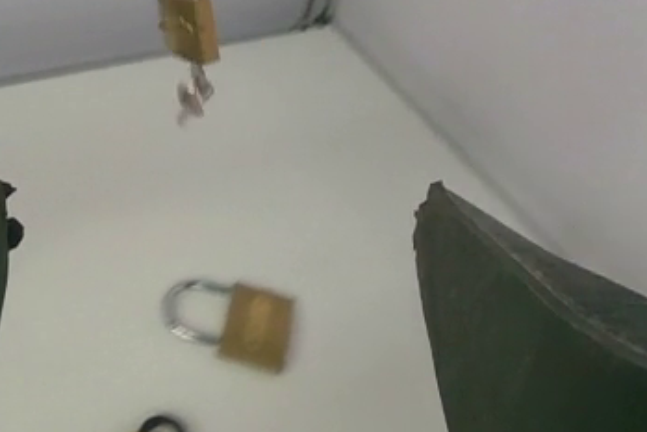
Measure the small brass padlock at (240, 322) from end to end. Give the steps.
True size: about 10.3 cm
Edge pixels: (163, 300), (289, 336)
Apparent size = sqrt((289 - 163)^2 + (336 - 300)^2) = 131 px
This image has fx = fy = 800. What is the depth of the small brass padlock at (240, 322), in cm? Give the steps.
Distance from the camera = focal length * true size / apparent size = 800 * 10.3 / 131 = 62.9 cm
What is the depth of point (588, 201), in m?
0.744
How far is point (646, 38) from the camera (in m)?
0.667
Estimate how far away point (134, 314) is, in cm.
61.8
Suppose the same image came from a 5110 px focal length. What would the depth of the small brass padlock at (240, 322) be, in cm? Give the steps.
Distance from the camera = focal length * true size / apparent size = 5110 * 10.3 / 131 = 401.8 cm
